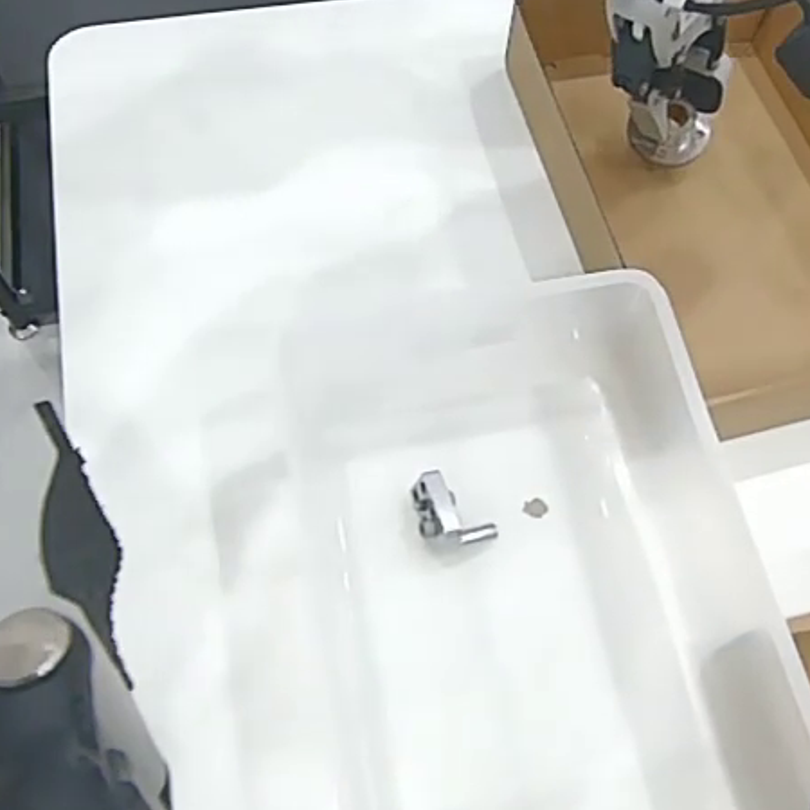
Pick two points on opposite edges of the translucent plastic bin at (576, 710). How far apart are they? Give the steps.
Physical size: about 21.1 cm
Opposite edges: (322, 638), (759, 567)
Size in the image = sqrt((759 - 322)^2 + (638 - 567)^2) = 443 px
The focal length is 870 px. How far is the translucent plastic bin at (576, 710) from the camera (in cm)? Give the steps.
Depth = focal length * physical size / size in the image = 870 * 21.1 / 443 = 41.4 cm
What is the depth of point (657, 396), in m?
0.445
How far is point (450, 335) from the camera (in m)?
0.483
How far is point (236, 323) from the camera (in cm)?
49.1
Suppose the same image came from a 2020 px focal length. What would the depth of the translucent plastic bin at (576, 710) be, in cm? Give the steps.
Depth = focal length * physical size / size in the image = 2020 * 21.1 / 443 = 96.2 cm
